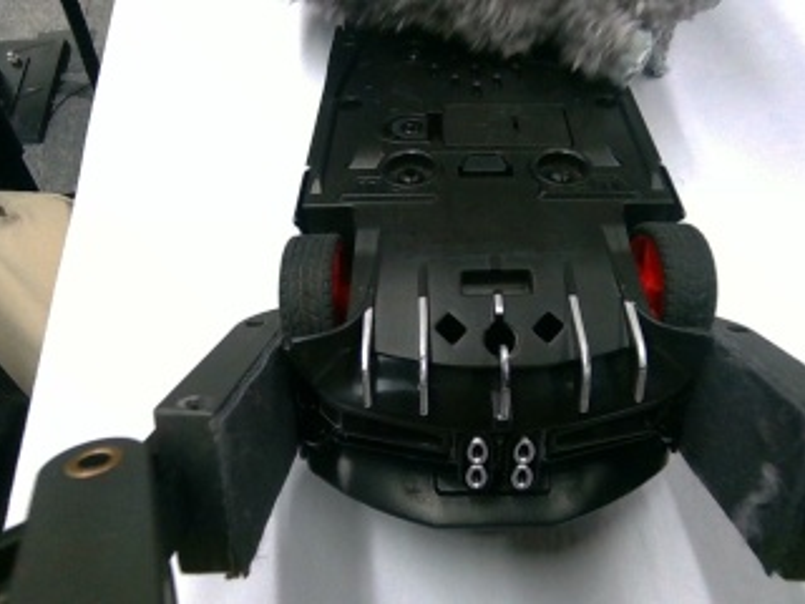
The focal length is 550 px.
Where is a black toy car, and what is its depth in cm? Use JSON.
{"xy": [501, 283], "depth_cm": 7.9}
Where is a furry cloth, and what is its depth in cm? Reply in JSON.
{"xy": [607, 33], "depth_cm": 11.1}
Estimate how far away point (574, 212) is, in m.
0.09
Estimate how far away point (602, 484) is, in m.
0.08
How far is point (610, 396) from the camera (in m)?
0.07
